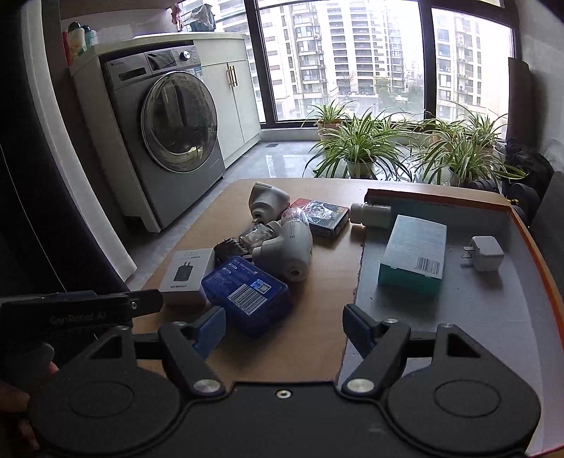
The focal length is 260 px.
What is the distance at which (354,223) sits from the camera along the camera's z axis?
0.348 metres

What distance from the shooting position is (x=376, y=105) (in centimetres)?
153.4

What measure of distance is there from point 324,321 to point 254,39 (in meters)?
1.956

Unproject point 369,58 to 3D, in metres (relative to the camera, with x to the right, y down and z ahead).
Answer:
(0.548, -1.236, 1.324)

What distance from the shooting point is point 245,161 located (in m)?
1.619

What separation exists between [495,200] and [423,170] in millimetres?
710

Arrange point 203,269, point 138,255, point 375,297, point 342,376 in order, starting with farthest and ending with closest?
1. point 138,255
2. point 203,269
3. point 375,297
4. point 342,376

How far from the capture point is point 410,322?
0.749 feet

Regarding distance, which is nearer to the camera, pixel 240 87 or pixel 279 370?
pixel 279 370

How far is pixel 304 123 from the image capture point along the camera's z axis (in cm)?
174.9

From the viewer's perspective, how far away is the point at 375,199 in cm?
34.2

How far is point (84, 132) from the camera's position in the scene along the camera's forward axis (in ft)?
2.554

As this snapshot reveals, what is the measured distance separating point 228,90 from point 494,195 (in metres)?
1.506

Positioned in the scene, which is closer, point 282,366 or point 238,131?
point 282,366

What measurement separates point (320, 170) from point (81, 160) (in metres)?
1.059

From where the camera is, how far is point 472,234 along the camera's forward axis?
11.88 inches

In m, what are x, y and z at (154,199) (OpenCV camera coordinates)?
(-0.547, -0.201, 0.997)

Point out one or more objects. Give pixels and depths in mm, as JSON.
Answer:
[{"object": "grey charger box", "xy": [187, 275], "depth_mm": 294}, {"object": "white plug", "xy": [486, 253], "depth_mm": 241}, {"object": "teal box", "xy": [412, 255], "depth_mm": 255}, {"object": "dark flat box", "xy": [323, 217], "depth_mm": 357}, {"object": "white bottle", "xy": [370, 213], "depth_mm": 331}, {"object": "blue box", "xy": [247, 294], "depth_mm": 250}]
